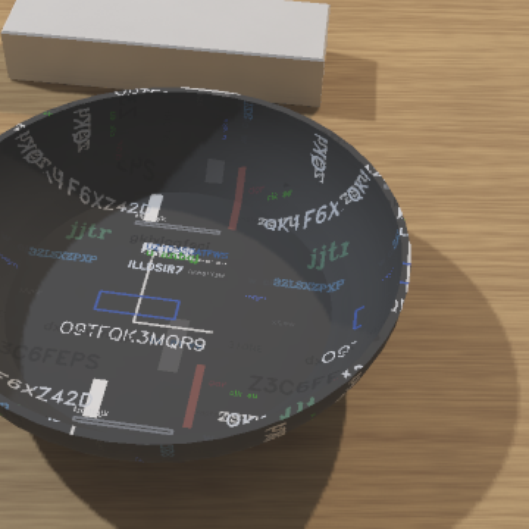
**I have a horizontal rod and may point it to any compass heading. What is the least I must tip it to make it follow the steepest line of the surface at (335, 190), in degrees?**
59

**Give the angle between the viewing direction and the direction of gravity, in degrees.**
43

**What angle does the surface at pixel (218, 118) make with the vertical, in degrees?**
18

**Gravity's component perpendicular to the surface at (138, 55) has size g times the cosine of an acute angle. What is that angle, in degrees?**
90

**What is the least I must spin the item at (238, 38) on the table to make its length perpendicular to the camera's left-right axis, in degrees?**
86

